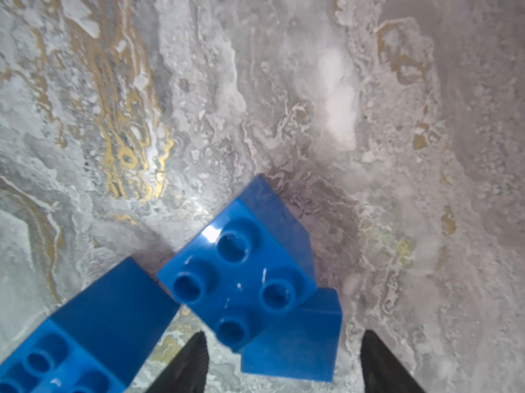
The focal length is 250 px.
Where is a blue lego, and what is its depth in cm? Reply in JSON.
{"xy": [77, 361], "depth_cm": 7.5}
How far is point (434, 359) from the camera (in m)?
0.116
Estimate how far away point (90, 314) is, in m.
0.082
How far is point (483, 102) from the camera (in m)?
0.089
